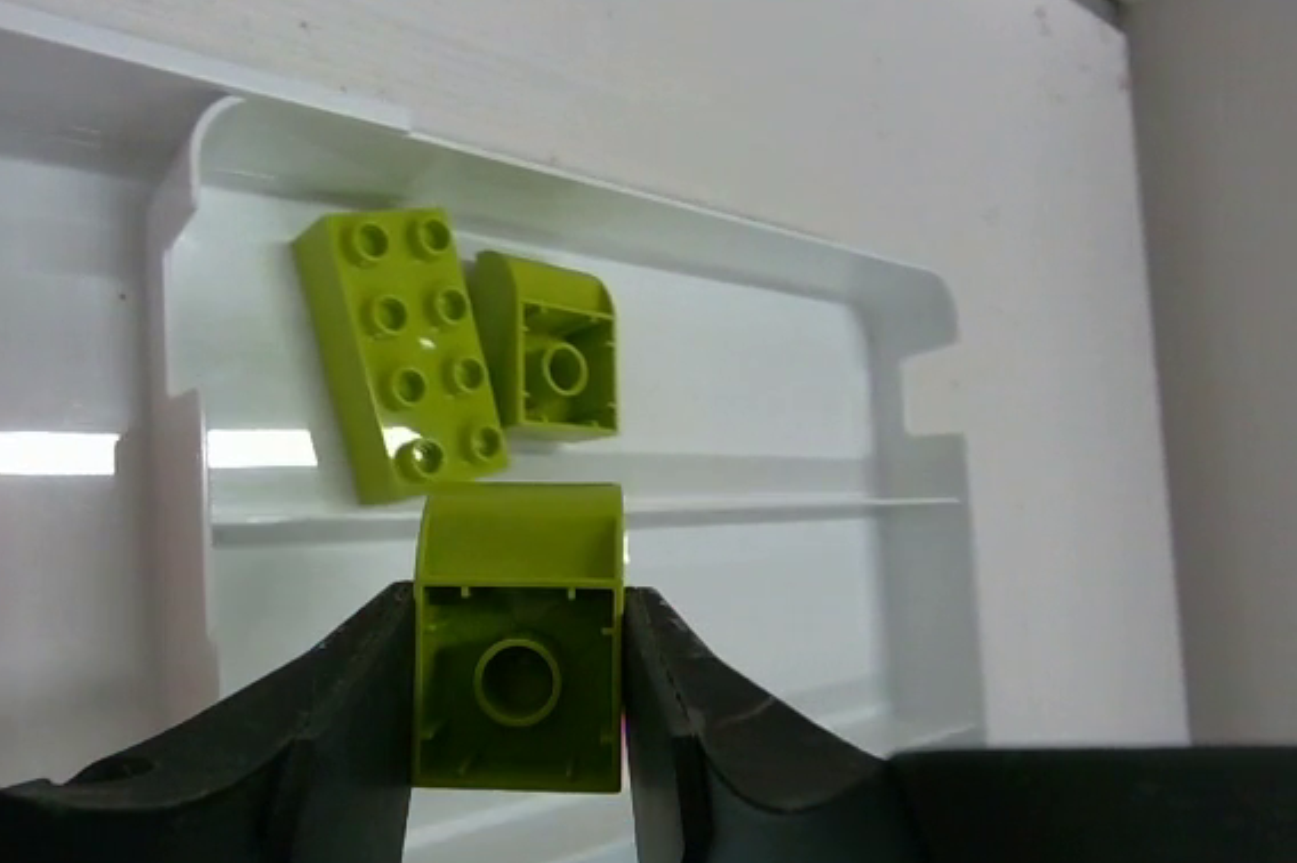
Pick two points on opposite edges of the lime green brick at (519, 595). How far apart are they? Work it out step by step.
Real size: about 4.7 cm
Endpoints: (514, 789), (522, 483)
Size in pixels = sqrt((522 - 514)^2 + (789 - 483)^2) = 306 px
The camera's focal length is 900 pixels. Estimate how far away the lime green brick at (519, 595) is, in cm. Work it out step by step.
Depth = focal length * real size / size in pixels = 900 * 4.7 / 306 = 13.8 cm
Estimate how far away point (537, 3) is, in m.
0.258
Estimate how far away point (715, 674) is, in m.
0.102
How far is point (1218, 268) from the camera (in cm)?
53.2
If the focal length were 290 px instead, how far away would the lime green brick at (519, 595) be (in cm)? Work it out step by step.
Depth = focal length * real size / size in pixels = 290 * 4.7 / 306 = 4.5 cm
